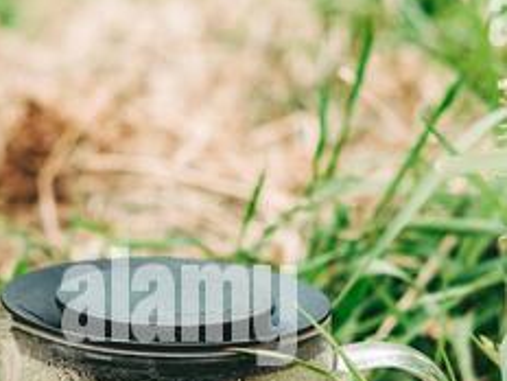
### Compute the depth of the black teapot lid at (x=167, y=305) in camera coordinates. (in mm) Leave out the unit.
735

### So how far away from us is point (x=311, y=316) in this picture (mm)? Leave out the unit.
745

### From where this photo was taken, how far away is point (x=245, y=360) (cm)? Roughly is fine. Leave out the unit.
72

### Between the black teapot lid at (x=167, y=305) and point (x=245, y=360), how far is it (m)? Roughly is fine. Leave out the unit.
0.04

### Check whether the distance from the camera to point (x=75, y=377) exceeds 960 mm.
No.

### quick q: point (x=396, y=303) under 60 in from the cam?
Yes.

